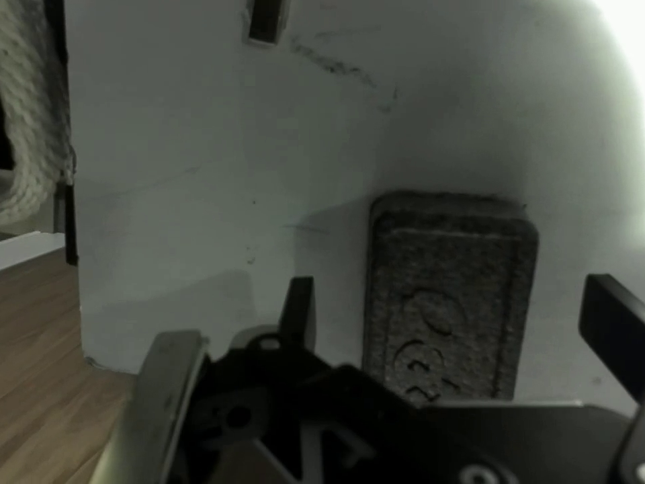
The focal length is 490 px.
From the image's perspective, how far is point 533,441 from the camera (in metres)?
0.084

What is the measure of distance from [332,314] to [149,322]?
73mm

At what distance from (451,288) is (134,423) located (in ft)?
0.329

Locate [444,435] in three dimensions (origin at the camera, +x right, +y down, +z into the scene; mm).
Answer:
(19, 30, 75)

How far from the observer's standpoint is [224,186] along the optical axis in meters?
0.181

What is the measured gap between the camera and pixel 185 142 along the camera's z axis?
180 millimetres

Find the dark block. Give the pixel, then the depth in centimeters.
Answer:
(457,283), 15.4 centimeters

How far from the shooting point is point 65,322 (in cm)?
81.1

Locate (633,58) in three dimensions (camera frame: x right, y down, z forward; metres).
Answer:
(0.098, -0.058, 0.148)

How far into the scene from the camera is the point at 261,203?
18.0cm

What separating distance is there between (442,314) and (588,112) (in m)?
0.081

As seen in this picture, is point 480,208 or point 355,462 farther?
point 480,208

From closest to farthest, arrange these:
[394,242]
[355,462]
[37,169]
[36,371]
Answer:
[355,462] → [394,242] → [37,169] → [36,371]

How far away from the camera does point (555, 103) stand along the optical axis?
155mm

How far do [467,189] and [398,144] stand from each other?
29 millimetres

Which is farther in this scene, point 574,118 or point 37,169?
point 37,169

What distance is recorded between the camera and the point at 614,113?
0.501 ft

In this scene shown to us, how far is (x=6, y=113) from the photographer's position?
0.201m
